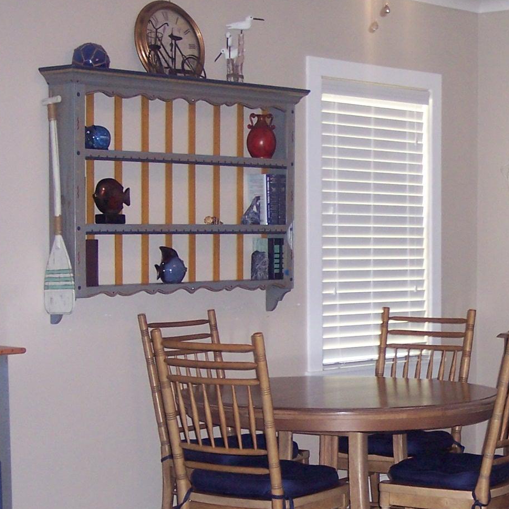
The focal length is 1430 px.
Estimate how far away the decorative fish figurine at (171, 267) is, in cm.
640.6
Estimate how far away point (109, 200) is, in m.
5.980
